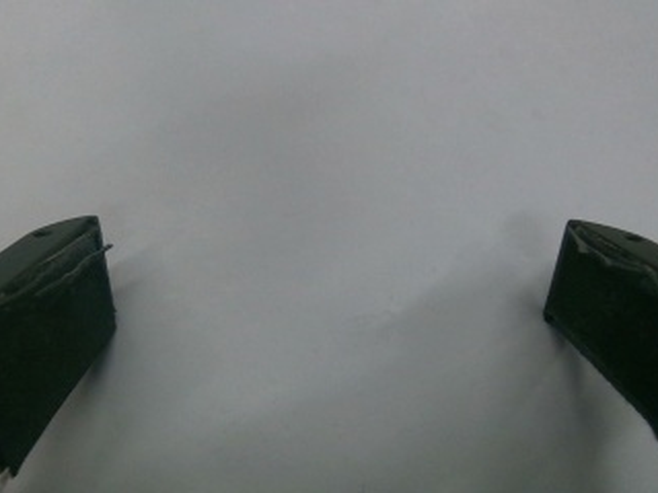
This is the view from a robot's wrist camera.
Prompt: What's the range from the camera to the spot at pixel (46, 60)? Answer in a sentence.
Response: The estimated depth of the spot at pixel (46, 60) from the camera is 4.5 in.

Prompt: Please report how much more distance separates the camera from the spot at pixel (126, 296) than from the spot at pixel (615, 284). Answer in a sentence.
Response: The range offset of the spot at pixel (126, 296) beyond the spot at pixel (615, 284) is 1.1 in.

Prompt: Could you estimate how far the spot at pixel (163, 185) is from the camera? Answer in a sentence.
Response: The camera is separated from the spot at pixel (163, 185) by 4.1 in.

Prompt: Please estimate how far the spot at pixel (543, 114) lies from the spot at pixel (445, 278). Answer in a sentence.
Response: Going straight from the spot at pixel (543, 114) to the spot at pixel (445, 278) covers 2.1 in.

